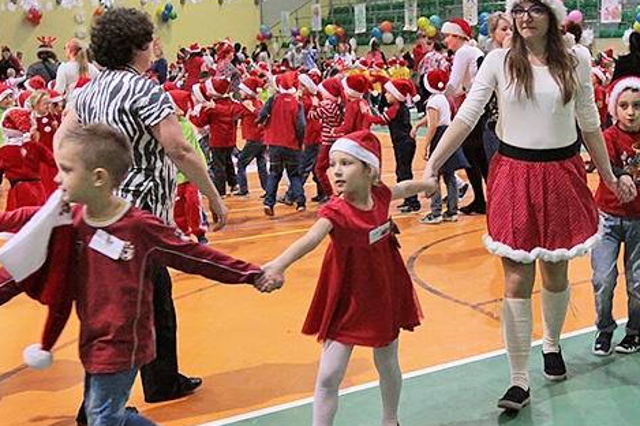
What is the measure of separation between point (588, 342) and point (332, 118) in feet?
14.9

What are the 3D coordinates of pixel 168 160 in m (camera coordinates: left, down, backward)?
(0.69, -0.24, -4.32)

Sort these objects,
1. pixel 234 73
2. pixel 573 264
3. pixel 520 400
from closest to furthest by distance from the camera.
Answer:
pixel 520 400, pixel 573 264, pixel 234 73

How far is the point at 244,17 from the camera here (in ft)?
99.4

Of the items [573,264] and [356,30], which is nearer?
[573,264]

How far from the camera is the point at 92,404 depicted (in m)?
3.28

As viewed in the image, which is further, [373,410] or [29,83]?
[29,83]

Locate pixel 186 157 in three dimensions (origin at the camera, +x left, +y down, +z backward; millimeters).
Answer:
(549, -230, -3893)

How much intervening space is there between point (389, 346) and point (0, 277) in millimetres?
1486

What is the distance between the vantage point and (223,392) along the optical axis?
4787mm

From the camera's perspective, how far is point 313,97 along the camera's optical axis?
997cm

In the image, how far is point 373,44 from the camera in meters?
23.7

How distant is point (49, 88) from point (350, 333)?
5.43 meters

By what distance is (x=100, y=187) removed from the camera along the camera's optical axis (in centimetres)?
317

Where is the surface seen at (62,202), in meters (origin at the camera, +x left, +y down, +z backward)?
(0.86, -0.03, -3.18)

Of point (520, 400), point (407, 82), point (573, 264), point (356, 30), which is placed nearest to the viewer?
point (520, 400)

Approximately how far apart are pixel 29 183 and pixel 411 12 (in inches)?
832

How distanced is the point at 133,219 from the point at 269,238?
5533mm

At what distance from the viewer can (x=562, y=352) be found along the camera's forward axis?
5.02 metres

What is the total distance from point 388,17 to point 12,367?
2338cm

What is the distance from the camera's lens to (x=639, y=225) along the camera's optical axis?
4983mm

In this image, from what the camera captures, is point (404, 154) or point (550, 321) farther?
point (404, 154)

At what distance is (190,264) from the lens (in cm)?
326
